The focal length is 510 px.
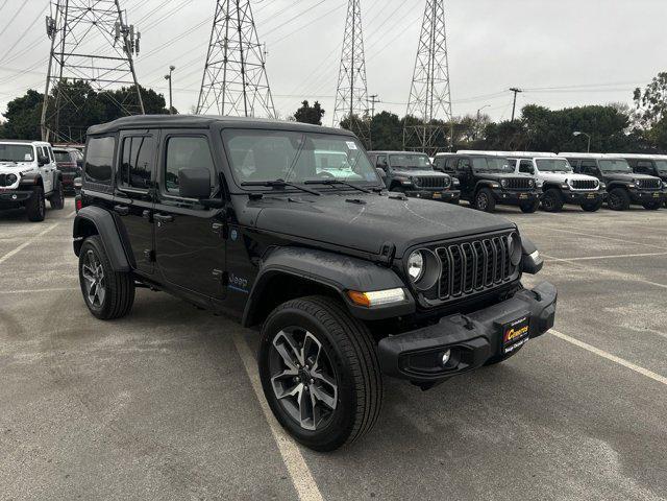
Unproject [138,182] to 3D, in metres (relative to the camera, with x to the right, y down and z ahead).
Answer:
(-1.72, -0.60, 4.44)

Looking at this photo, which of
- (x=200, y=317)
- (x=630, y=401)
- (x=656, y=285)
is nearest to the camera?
(x=630, y=401)

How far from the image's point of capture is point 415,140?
69375 millimetres

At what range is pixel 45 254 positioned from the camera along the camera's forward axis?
8.53 metres

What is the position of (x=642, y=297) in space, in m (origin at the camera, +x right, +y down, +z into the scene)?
(3.91, 0.60, 6.40)

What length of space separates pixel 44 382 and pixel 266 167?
7.50 ft

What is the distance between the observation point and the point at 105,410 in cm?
334

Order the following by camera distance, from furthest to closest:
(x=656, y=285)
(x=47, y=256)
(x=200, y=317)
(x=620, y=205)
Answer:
(x=620, y=205) → (x=47, y=256) → (x=656, y=285) → (x=200, y=317)

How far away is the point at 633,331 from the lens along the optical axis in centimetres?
509

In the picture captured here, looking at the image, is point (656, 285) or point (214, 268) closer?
point (214, 268)

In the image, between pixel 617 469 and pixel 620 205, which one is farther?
pixel 620 205

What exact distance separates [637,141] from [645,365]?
7174 cm

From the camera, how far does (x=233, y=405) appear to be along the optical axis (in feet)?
11.3

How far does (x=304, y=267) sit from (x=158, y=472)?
1344 mm

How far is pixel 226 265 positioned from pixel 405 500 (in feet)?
6.29

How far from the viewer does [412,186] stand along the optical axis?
15.3 metres

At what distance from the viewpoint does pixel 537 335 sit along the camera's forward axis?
3.28 meters

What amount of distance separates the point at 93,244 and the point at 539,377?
166 inches

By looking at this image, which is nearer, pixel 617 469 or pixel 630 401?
pixel 617 469

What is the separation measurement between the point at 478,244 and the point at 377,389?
1.10m

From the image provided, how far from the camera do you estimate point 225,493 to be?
2557 millimetres

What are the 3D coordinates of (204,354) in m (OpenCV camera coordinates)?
(-1.09, 0.88, 4.29)

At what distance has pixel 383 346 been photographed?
8.45 feet
